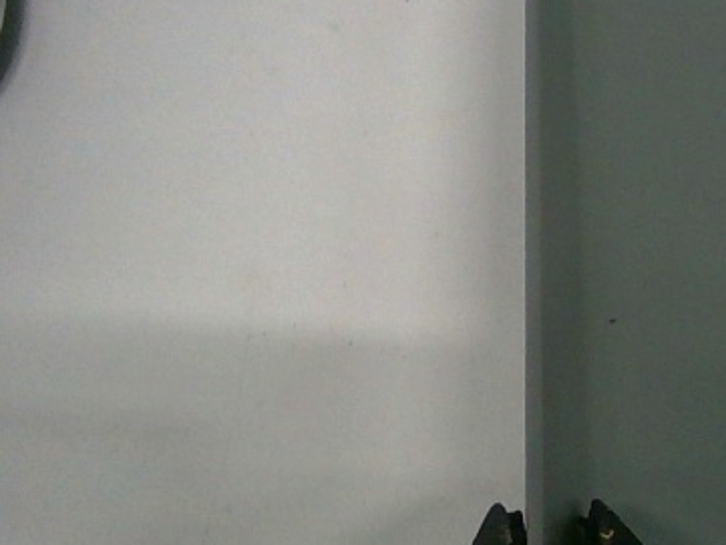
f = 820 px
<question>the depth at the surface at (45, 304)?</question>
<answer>0.151 m.</answer>
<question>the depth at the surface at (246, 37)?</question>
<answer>0.175 m.</answer>
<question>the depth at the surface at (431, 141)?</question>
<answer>0.155 m.</answer>
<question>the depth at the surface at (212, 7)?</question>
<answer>0.179 m.</answer>
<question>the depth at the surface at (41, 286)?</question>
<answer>0.154 m.</answer>
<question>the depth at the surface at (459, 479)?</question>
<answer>0.118 m.</answer>
